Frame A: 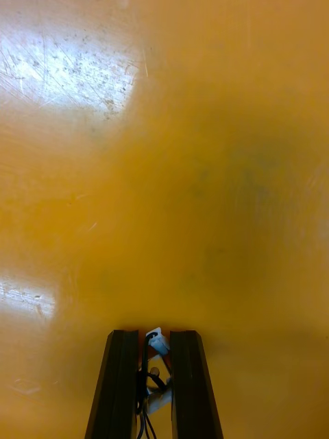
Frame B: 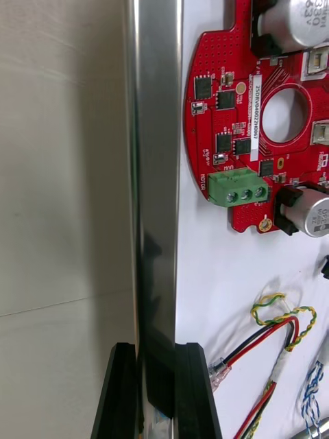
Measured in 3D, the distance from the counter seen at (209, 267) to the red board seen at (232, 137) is 72mm.
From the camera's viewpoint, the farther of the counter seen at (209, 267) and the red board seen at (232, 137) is the counter.
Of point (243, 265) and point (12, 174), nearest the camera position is point (12, 174).
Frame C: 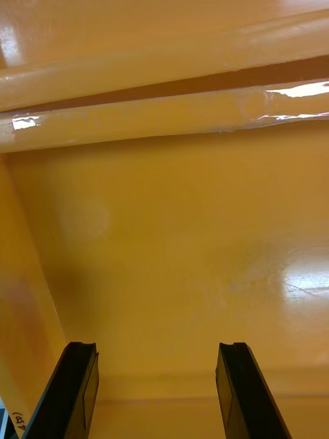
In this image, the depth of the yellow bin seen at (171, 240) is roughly 207mm.
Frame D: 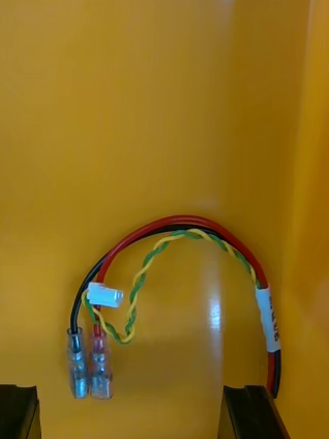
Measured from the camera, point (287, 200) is 118mm away.
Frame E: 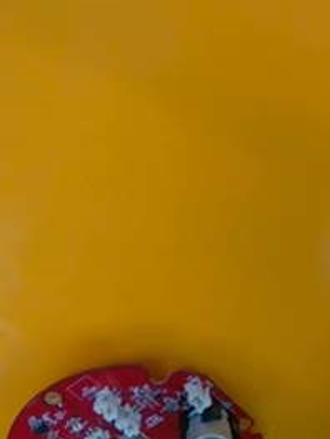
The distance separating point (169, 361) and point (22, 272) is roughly 61mm.
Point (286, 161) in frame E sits 207mm from the camera.
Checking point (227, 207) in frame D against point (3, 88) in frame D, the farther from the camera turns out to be point (227, 207) in frame D.
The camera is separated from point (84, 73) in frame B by 94mm.
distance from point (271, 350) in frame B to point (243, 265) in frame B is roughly 87mm
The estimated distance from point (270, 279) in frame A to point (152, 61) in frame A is 81mm.
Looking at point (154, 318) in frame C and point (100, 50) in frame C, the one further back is point (154, 318) in frame C.
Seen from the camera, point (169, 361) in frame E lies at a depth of 236mm.
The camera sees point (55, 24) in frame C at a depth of 154mm.
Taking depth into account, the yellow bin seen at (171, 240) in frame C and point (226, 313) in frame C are 85mm apart.
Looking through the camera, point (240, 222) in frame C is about 199mm away.
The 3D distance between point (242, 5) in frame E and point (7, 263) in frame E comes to 113mm.
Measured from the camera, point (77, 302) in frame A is 96mm away.
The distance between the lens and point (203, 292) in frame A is 96mm.
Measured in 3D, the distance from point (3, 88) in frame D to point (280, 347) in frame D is 113mm.
